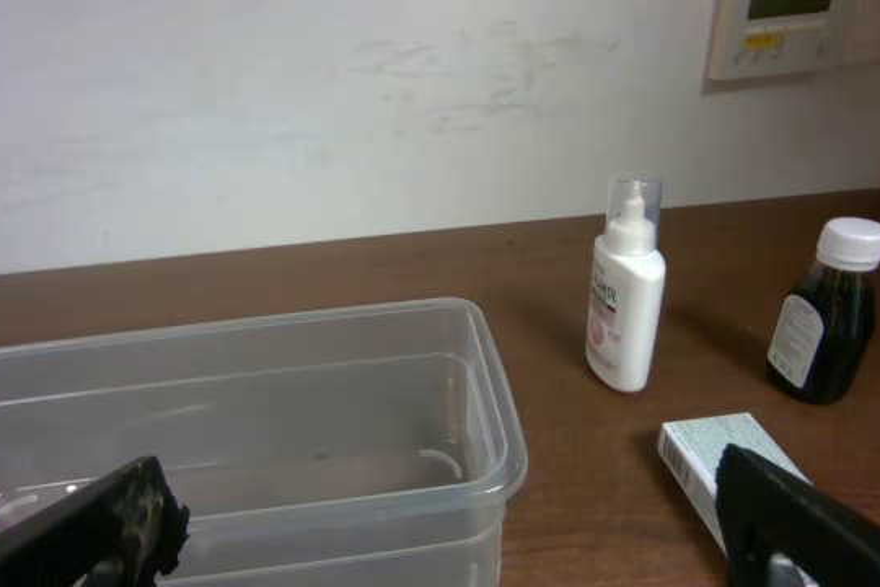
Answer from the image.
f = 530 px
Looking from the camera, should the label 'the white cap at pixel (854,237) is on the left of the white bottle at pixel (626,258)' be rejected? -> Yes.
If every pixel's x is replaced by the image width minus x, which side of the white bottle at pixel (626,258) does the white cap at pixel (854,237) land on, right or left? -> Left.
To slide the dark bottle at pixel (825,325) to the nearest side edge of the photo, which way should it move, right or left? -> Right.
